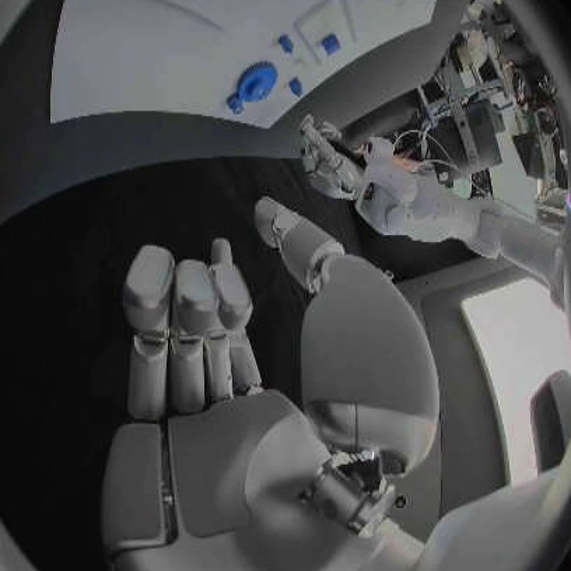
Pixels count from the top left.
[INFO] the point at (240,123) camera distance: 310 mm.
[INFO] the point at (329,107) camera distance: 430 mm.
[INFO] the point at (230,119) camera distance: 278 mm.
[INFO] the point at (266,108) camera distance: 300 mm.
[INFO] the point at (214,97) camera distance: 200 mm.
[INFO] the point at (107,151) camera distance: 147 mm.
